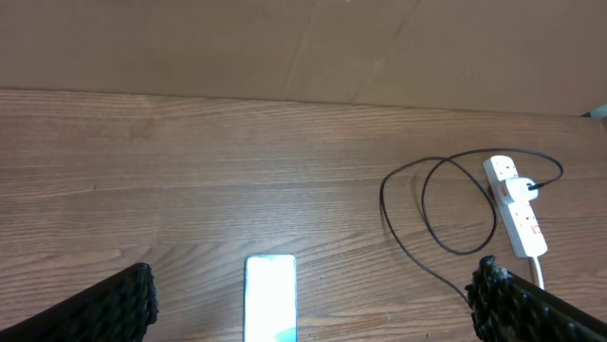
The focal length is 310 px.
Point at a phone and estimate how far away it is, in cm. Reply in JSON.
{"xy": [270, 276], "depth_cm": 45.9}
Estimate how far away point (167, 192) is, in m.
0.471
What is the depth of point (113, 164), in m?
0.465
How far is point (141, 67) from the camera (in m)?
0.463
